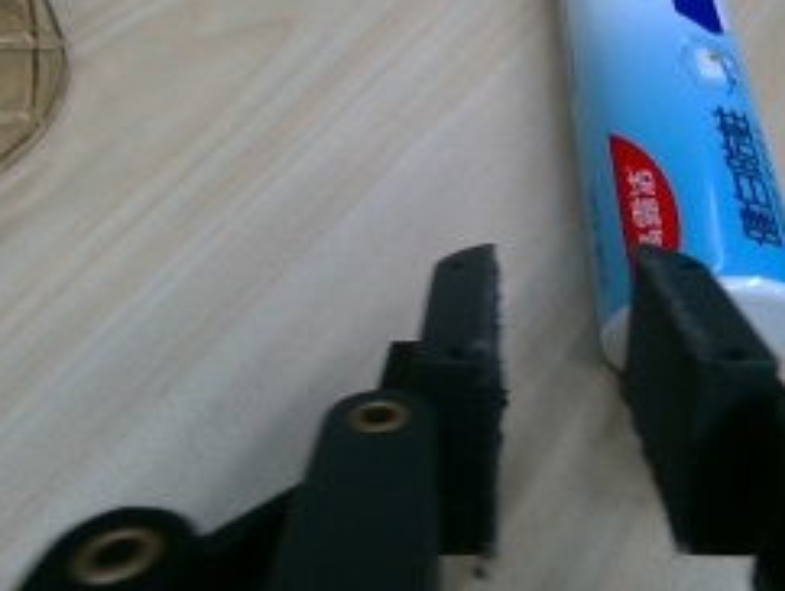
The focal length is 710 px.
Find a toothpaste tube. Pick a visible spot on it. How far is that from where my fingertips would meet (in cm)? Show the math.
Where the fingertips would meet: at (562, 303), depth ≈ 11.4 cm
Toothpaste tube: at (676, 125), depth ≈ 13.4 cm
Forward = object depth − fingertip depth = 13.4 − 11.4 = 2.0 cm
Right of the fingertips ≈ 2.3 cm
Down from the fingertips ≈ -3.3 cm
Total distance = √(forward² + right² + down²) = √(2.0² + 2.3² + (-3.3)²) = 4.5 cm
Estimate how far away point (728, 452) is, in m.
0.077
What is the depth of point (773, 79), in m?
0.192
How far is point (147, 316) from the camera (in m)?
0.138
